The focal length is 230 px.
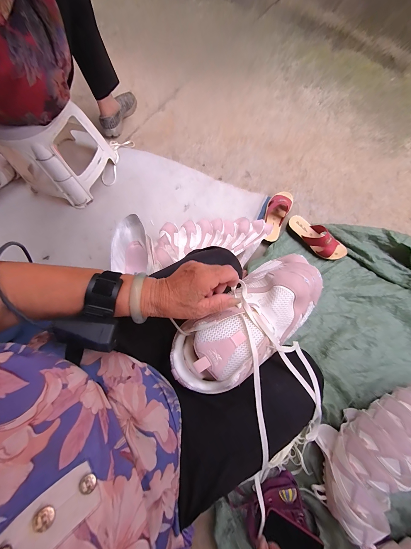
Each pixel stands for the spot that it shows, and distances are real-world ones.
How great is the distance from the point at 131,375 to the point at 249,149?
0.980 m

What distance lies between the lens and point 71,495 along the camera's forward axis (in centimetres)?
17.3

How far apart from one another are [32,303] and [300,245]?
0.829 metres

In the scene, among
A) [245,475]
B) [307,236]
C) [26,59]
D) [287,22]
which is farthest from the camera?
[287,22]

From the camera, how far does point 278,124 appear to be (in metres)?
1.004

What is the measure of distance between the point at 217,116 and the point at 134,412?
1147 millimetres

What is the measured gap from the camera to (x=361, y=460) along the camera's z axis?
1.850ft

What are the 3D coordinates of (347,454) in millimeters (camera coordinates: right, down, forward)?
(367, 464, 590)

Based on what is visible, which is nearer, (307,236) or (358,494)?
(358,494)

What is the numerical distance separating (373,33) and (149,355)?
1.821 m

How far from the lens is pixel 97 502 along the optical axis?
7.10 inches

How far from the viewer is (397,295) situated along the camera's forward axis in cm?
77.2

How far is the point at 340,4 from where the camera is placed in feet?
3.948

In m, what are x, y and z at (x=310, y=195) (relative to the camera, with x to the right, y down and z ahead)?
(0.415, -0.314, 0.909)

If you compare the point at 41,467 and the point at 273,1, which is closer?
the point at 41,467

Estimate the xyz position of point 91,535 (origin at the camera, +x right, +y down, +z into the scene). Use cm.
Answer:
(-8.4, 19.2, 16.9)

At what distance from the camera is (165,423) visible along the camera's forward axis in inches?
12.20

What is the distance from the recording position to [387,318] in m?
0.771

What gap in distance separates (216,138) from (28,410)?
108.3cm

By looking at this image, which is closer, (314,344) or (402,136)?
(314,344)

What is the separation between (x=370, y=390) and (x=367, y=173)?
817 mm

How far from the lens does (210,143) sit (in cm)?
98.5

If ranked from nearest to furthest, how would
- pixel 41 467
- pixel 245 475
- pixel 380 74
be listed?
pixel 41 467
pixel 245 475
pixel 380 74
